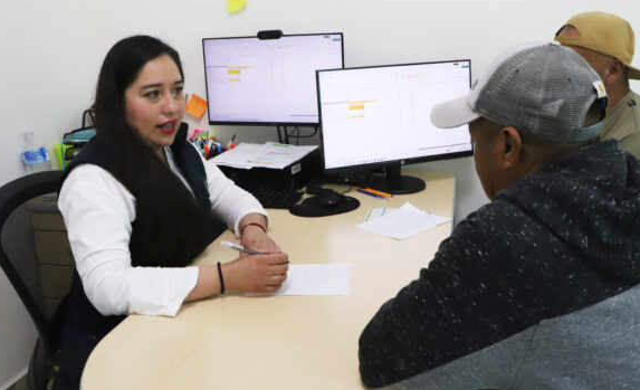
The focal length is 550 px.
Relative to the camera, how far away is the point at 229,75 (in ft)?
7.58

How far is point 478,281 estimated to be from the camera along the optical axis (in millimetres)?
719

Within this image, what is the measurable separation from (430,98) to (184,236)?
3.38ft

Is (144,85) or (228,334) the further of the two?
(144,85)

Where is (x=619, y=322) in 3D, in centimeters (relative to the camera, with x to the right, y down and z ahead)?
(39, 17, 70)

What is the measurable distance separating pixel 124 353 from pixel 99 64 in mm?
1867

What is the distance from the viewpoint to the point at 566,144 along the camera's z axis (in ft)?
2.68

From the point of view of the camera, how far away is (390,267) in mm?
1390

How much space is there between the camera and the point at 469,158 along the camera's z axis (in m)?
2.26

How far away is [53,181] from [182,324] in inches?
22.9

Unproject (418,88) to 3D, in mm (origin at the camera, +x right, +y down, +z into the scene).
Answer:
(356, -383, 1972)

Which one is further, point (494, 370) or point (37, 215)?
point (37, 215)

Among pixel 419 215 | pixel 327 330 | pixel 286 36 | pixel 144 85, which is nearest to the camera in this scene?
pixel 327 330

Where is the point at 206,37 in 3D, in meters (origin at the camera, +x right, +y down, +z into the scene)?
(-0.50, -0.69, 2.46)

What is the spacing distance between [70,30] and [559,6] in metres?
2.02

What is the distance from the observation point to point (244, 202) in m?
1.73

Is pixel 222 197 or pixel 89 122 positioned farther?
pixel 89 122

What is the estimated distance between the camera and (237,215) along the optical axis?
170cm

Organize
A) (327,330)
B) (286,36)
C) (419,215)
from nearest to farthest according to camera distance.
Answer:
(327,330)
(419,215)
(286,36)

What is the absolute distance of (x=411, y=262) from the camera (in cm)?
142

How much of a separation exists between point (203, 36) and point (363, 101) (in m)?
0.92

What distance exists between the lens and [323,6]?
7.42 ft

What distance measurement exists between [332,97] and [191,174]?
567 millimetres
